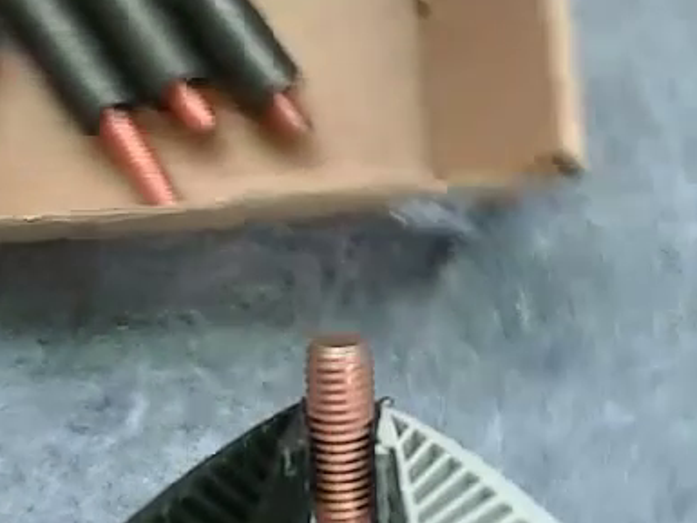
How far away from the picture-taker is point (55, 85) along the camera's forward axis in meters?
0.200

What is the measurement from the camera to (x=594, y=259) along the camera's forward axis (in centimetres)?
22.0

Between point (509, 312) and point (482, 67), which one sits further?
point (509, 312)

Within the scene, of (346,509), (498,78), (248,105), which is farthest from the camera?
(248,105)

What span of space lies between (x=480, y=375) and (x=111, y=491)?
102 millimetres

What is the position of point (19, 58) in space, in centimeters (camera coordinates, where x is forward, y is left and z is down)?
(21.1, 8.3, -5.1)

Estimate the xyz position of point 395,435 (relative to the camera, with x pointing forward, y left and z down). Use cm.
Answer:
(11.4, -0.7, 2.5)

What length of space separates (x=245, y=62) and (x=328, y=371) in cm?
10.6

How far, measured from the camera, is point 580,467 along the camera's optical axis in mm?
218

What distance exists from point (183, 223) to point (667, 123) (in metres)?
0.131

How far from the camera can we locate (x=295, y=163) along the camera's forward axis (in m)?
0.214

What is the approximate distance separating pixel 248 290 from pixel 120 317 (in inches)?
1.33

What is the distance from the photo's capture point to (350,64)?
216 millimetres

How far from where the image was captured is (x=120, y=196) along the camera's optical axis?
0.694ft

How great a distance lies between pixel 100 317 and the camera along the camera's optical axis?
212 millimetres

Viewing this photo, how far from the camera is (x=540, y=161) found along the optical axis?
17.2 cm

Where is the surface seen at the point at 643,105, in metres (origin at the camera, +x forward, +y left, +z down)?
(0.221, -0.079, -0.042)

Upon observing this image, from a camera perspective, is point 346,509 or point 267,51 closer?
point 346,509

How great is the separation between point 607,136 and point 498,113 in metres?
0.048

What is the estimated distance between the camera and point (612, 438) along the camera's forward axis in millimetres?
219

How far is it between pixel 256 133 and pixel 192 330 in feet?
0.177

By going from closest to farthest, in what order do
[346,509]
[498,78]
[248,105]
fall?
[346,509] < [498,78] < [248,105]

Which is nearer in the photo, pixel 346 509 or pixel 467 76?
pixel 346 509
